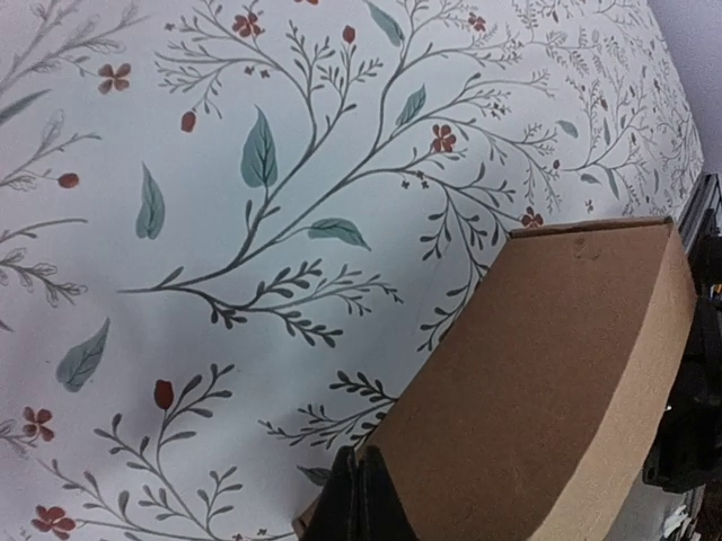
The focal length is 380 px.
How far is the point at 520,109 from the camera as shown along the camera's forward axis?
20.1 centimetres

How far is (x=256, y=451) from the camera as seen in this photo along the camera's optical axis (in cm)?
13.8

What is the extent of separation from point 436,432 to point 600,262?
0.092 m

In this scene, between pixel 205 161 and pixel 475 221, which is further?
pixel 475 221

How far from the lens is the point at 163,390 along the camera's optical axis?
12.3cm

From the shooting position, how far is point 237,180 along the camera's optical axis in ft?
0.445

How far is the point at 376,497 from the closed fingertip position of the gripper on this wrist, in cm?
2.5

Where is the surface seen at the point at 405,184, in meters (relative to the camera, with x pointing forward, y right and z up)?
(0.166, 0.021, 0.035)

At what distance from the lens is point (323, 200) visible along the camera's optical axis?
150mm

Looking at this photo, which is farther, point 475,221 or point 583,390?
point 475,221

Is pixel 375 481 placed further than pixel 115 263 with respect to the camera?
No

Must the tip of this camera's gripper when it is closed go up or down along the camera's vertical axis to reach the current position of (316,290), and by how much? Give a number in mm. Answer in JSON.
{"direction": "up", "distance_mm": 43}

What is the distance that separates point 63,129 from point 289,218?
0.095m

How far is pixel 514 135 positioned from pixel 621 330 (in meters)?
0.135

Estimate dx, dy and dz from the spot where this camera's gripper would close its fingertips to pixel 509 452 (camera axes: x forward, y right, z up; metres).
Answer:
(0.012, 0.047, -0.006)

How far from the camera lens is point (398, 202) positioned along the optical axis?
165 mm

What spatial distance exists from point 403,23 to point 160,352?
0.185 m

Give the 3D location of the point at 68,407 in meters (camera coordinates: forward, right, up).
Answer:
(0.107, -0.106, -0.052)

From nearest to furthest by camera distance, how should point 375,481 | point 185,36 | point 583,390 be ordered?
point 375,481, point 583,390, point 185,36

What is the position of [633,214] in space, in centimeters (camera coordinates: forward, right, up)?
(26.6, 23.2, 4.2)

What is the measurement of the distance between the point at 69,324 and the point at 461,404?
147 mm

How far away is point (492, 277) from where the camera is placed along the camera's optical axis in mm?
181

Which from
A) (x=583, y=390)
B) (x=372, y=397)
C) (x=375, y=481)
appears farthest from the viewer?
(x=372, y=397)

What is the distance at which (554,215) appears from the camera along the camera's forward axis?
0.213 meters

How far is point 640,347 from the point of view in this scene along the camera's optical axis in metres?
0.096

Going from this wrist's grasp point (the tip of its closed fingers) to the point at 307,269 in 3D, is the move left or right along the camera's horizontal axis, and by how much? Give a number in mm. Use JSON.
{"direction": "left", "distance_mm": 20}

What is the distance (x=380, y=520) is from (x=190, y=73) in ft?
0.504
